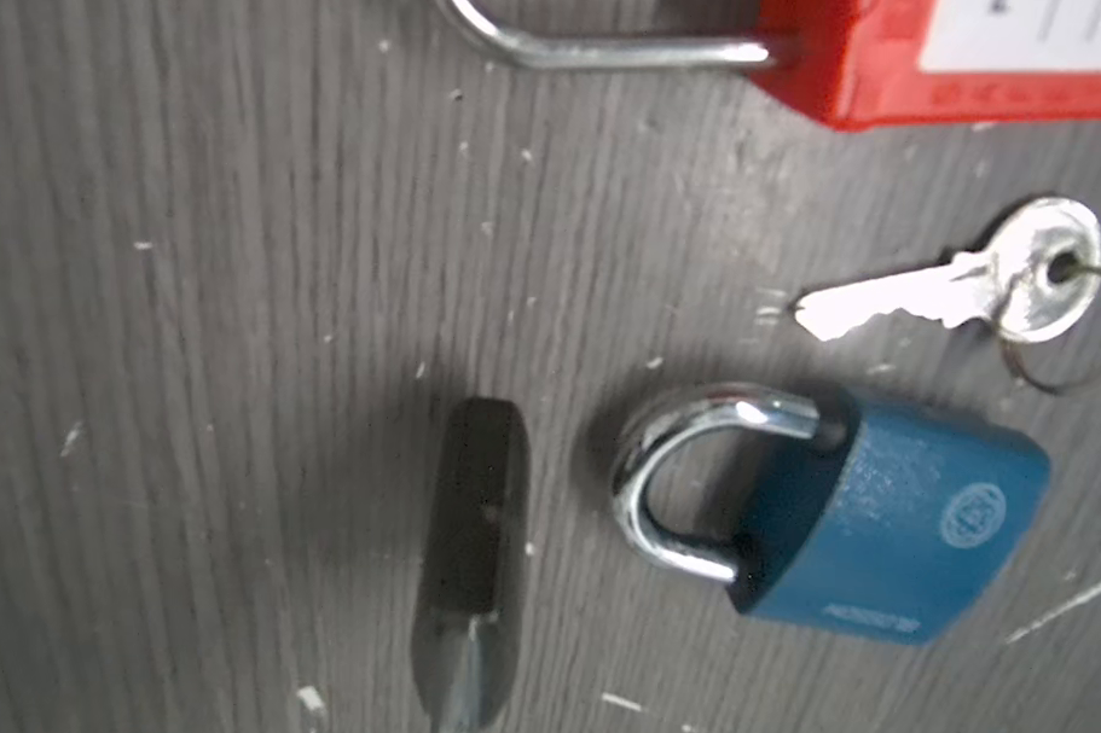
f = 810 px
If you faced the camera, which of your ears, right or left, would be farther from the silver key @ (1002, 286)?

right

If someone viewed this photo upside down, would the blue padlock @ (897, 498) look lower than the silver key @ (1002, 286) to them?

no

